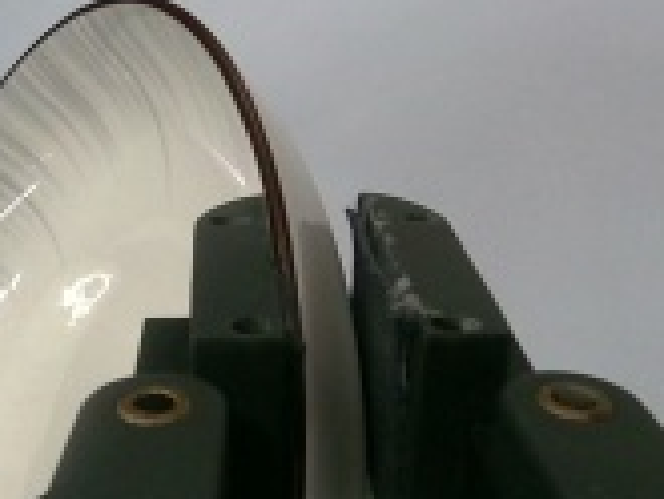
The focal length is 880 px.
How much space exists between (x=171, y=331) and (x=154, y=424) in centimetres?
2.3

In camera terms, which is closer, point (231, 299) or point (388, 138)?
point (231, 299)

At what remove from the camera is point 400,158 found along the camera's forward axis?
25.9 centimetres

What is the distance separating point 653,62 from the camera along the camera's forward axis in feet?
0.711

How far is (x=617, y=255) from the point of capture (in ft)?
0.671

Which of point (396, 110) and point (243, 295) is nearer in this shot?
point (243, 295)

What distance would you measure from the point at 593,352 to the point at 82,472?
15.5 cm

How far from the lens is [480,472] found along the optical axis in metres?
0.081

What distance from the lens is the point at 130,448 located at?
2.68 inches

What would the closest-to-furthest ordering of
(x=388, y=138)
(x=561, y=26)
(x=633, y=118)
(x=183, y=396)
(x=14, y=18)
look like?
(x=183, y=396), (x=633, y=118), (x=561, y=26), (x=388, y=138), (x=14, y=18)

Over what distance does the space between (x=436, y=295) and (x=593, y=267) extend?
0.130m

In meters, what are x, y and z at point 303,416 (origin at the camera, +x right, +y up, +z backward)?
(-0.003, -0.016, -0.083)

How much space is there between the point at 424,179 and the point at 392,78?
4.0cm

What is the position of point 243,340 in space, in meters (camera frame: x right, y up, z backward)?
(-0.008, -0.008, -0.080)

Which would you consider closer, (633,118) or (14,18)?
(633,118)

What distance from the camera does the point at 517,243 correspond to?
22.3 centimetres

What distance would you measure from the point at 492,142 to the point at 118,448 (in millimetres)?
187

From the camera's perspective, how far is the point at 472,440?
0.272 feet

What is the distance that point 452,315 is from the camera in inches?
3.29

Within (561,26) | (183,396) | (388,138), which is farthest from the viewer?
(388,138)

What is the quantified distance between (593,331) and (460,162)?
0.212 ft

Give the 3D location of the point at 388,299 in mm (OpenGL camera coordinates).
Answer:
(6, -5, -91)

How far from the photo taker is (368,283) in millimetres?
99
